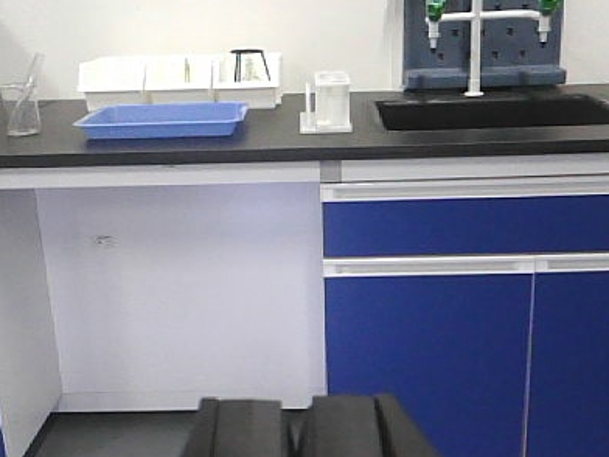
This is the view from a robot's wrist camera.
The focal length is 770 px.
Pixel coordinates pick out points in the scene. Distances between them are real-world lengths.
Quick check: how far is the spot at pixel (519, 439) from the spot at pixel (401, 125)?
0.77 metres.
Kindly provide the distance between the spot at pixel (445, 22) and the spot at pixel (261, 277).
0.80 metres.
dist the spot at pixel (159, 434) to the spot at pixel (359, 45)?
1.12 metres.
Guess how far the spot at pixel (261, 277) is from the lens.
1.84 metres.
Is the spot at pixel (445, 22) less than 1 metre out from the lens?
No.
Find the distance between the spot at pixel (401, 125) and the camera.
1.86 metres.
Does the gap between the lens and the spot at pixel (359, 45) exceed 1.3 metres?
Yes.
